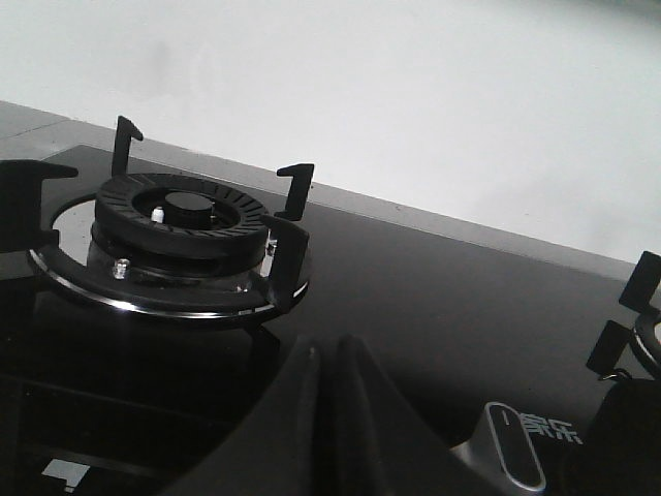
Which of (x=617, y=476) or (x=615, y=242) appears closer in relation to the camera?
(x=617, y=476)

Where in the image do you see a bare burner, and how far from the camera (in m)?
[170,222], 0.324 m

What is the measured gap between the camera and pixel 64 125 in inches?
22.24

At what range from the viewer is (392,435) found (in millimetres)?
75

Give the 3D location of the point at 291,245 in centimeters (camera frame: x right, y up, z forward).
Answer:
(-2.2, -1.0, 28.2)

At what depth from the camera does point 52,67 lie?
57.1cm

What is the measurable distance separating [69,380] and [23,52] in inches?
19.30

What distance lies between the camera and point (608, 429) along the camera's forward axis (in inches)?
11.12

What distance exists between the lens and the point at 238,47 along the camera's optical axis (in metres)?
0.55

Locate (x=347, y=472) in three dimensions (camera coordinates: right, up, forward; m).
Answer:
(0.003, -0.044, 0.091)

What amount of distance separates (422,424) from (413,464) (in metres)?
0.01

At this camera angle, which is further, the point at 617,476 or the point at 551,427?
the point at 551,427

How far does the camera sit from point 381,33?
1.790ft

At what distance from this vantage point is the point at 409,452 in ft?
0.23

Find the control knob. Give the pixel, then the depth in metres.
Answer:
(511, 455), 0.183 metres

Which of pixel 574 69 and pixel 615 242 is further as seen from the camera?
pixel 615 242

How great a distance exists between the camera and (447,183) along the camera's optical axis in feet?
1.98

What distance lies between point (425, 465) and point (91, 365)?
20.5cm
